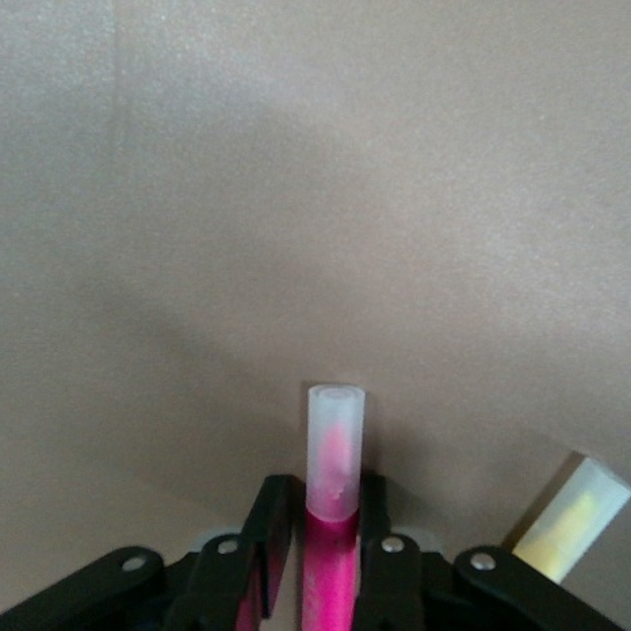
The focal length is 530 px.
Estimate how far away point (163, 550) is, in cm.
15.9
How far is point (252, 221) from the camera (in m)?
0.139
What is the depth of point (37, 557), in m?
0.160
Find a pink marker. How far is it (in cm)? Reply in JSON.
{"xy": [332, 523], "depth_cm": 14.2}
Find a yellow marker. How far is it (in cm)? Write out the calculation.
Position in the image: (573, 523)
Edges: (549, 502), (595, 538)
Size in the image = √((595 - 549)² + (538 - 502)²) = 58 px
Real size ≈ 1.6 cm
Distance = focal length × real size / size in the image = 530 × 1.6 / 58 = 14.6 cm
